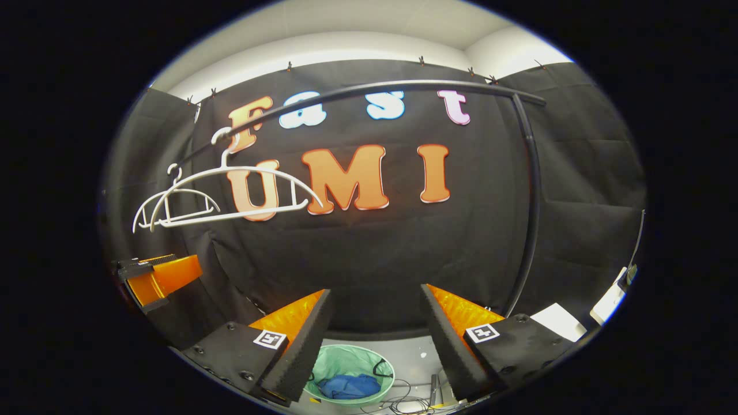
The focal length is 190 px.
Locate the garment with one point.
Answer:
(346, 386)

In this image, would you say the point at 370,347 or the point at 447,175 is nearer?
the point at 447,175

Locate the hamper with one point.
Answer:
[349, 360]

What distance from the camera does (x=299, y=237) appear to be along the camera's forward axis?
0.827 m

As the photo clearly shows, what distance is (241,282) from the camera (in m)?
0.819

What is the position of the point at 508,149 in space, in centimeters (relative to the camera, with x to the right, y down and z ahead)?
(87.0, -45.0, 87.0)

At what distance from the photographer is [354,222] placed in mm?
835

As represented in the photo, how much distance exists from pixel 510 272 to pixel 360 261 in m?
1.025

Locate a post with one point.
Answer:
(534,219)

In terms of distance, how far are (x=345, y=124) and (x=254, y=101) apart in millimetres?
590

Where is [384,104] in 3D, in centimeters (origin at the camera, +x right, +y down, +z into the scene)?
(7.0, -61.9, 78.5)

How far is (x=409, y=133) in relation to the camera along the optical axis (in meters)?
0.807

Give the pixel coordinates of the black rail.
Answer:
(404,85)

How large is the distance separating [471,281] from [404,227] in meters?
0.598

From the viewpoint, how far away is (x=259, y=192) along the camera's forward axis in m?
0.765

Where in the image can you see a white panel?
(556, 319)

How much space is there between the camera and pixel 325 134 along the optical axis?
770mm

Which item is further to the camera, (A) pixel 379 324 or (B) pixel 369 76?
(A) pixel 379 324

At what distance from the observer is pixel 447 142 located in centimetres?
83.2

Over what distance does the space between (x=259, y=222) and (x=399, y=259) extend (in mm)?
734

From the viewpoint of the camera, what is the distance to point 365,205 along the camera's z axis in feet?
2.708
